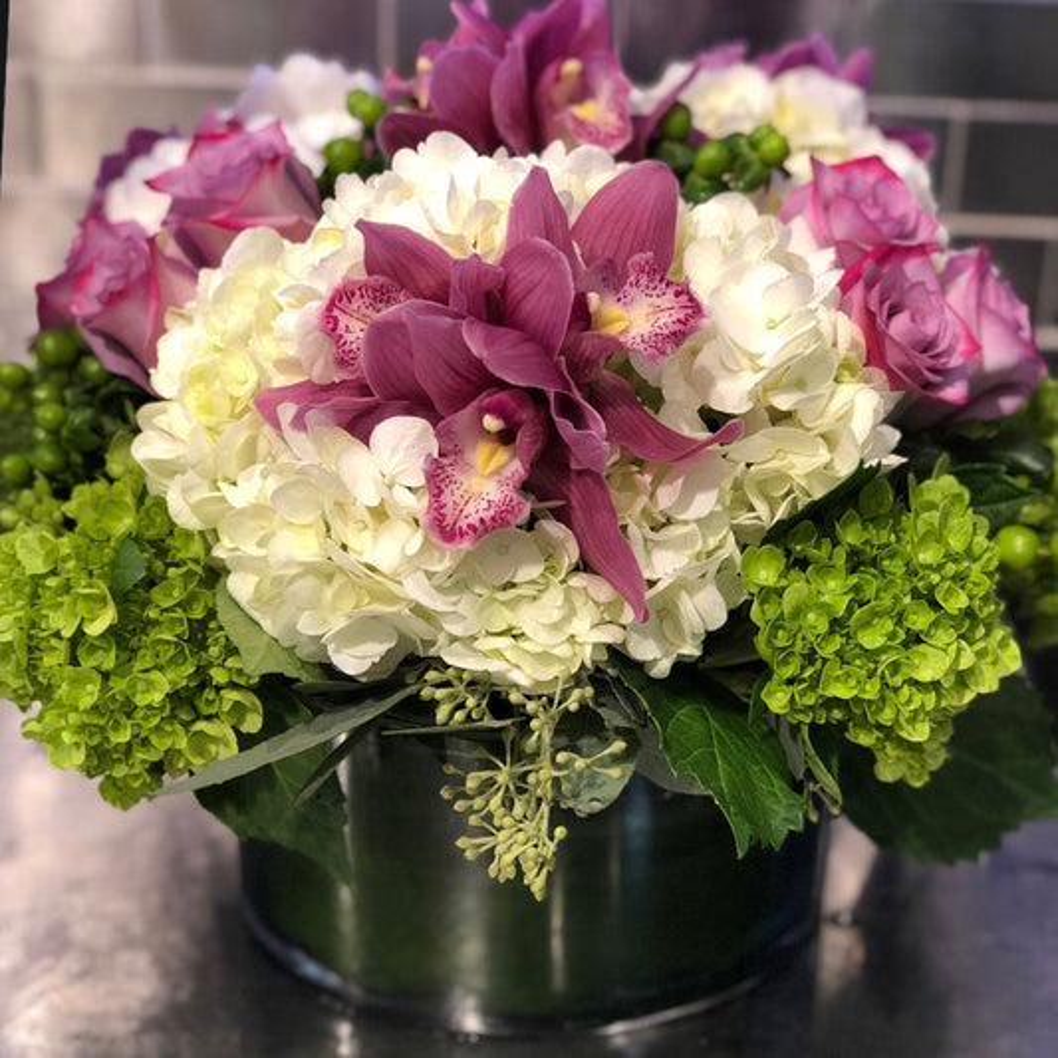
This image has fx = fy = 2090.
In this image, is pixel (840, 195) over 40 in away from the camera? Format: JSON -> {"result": false}
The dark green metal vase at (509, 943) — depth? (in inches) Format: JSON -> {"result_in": 23.1}
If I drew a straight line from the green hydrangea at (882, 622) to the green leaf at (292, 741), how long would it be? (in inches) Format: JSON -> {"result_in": 6.0}
